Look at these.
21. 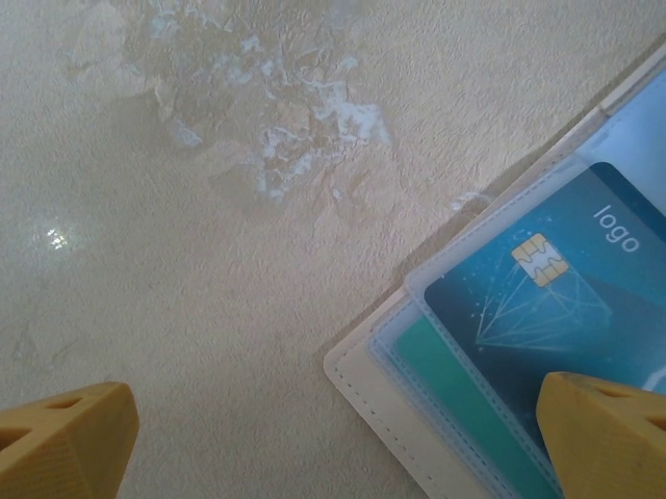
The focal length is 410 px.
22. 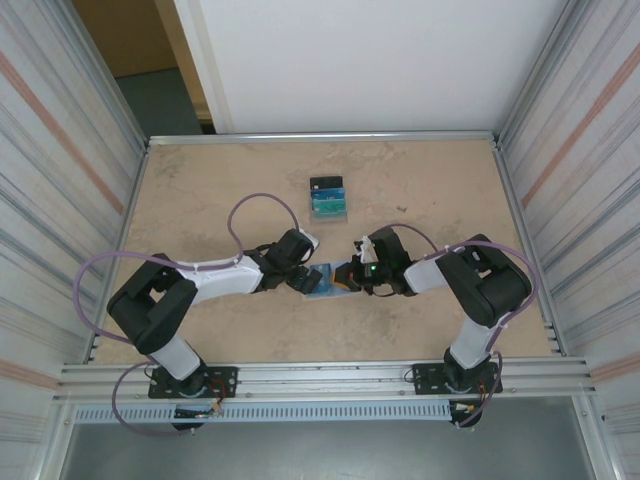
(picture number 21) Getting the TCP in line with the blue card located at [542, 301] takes 5 centimeters right and 2 centimeters up.
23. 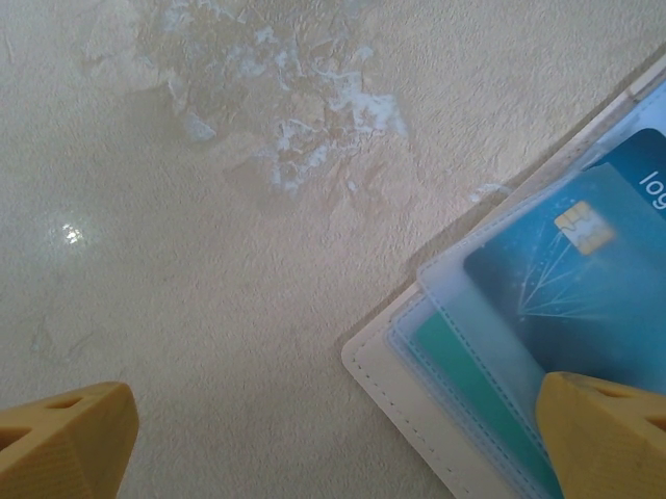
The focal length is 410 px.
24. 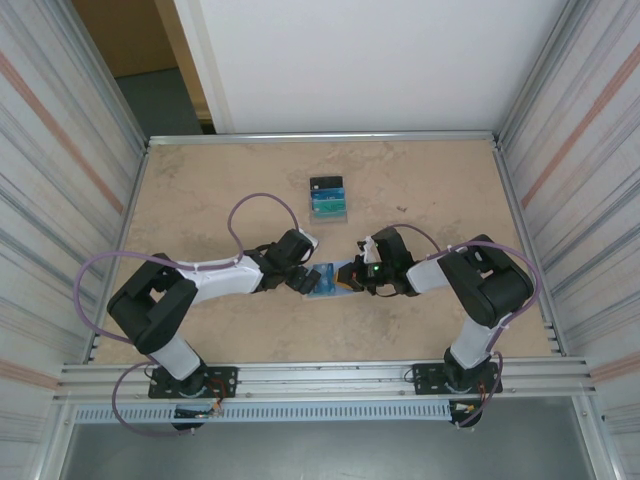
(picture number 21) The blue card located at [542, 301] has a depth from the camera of 10 centimeters.
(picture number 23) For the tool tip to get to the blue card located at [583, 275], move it 6 centimeters right, 2 centimeters up and 1 centimeter forward.
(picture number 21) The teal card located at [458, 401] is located 3 centimeters from the end effector's fingertips.
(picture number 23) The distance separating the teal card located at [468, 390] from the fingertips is 3 centimeters.
